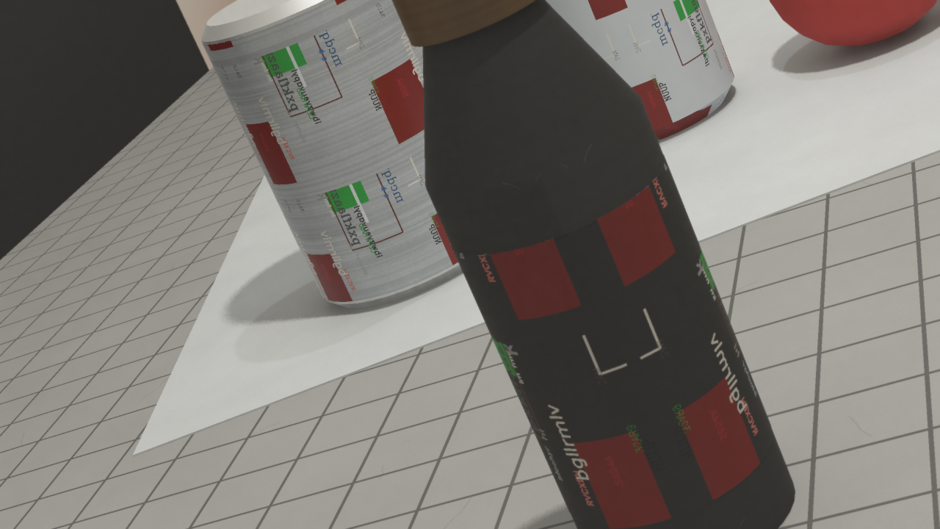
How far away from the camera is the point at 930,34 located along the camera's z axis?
64.8 centimetres

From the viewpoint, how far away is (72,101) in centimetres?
134.2

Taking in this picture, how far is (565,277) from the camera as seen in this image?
0.351 metres

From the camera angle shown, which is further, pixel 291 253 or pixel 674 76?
pixel 291 253

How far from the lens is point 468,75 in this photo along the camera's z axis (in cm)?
34.7

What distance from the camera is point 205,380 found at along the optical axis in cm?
62.3

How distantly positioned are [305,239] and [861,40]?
8.54 inches

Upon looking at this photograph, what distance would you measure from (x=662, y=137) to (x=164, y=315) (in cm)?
21.6

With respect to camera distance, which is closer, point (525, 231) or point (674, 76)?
point (525, 231)

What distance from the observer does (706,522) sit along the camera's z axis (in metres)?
0.369

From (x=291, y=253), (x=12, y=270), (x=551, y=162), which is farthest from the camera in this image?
(x=12, y=270)

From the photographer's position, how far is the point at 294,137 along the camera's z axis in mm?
596

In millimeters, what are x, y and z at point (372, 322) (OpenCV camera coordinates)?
(-33, 20, 607)

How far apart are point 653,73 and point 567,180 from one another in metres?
0.314

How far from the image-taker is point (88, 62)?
1.381 meters

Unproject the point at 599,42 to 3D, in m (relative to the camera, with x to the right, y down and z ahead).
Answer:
(0.047, -0.081, 0.648)

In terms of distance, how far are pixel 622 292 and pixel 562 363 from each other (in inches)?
0.77

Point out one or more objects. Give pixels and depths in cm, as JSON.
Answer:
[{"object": "can", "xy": [338, 139], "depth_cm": 59.3}]
